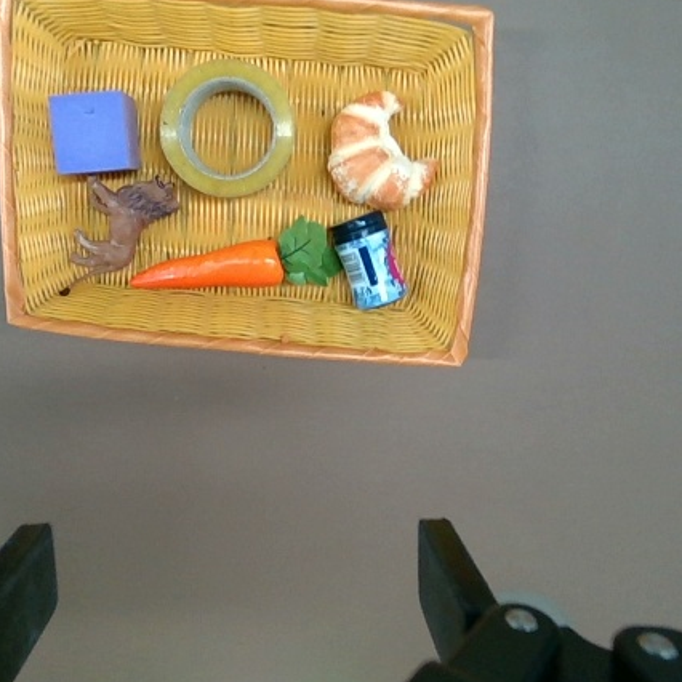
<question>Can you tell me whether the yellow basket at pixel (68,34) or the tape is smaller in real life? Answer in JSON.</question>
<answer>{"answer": "tape"}</answer>
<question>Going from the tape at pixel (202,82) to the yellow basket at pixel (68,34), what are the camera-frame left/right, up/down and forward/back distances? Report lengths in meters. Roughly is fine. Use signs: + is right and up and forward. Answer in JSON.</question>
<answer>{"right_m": -0.12, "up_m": 0.05, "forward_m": 0.02}</answer>
